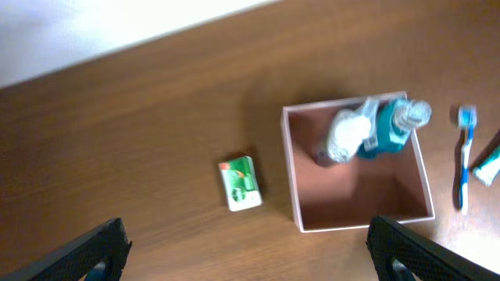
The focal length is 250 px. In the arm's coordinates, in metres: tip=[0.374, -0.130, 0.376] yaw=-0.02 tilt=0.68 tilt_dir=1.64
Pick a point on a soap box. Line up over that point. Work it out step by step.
Soap box: at (237, 168)
Spot straight below the gripper: (265, 203)
Error right in the picture ≈ -0.050 m
Error up in the picture ≈ 0.061 m
Picture right, in the arm's axes = (cos(yaw), sin(yaw)) = (cos(-0.02), sin(-0.02)) = (1.000, -0.020)
Picture up, in the arm's axes = (-sin(yaw), cos(yaw)) = (0.020, 1.000)
Move = error right × picture right + error up × picture up = -0.050 × (1.000, -0.020) + 0.061 × (0.020, 1.000) = (-0.049, 0.062) m
Target = tip + move = (0.374, -0.130) + (-0.049, 0.062) = (0.325, -0.068) m
Distance to move = √((-0.049)² + 0.062²) = 0.079 m
Lined up to begin with (within 0.02 m)? 0.079 ≥ 0.02, so no
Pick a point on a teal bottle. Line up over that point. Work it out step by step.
Teal bottle: at (403, 116)
Spot straight below the gripper: (265, 203)
Error right in the picture ≈ 0.173 m
Error up in the picture ≈ 0.109 m
Picture right, in the arm's axes = (cos(yaw), sin(yaw)) = (cos(-0.02), sin(-0.02)) = (1.000, -0.020)
Picture up, in the arm's axes = (-sin(yaw), cos(yaw)) = (0.020, 1.000)
Move = error right × picture right + error up × picture up = 0.173 × (1.000, -0.020) + 0.109 × (0.020, 1.000) = (0.175, 0.106) m
Target = tip + move = (0.374, -0.130) + (0.175, 0.106) = (0.549, -0.024) m
Distance to move = √(0.175² + 0.106²) = 0.205 m
Lined up to begin with (within 0.02 m)? 0.205 ≥ 0.02, so no
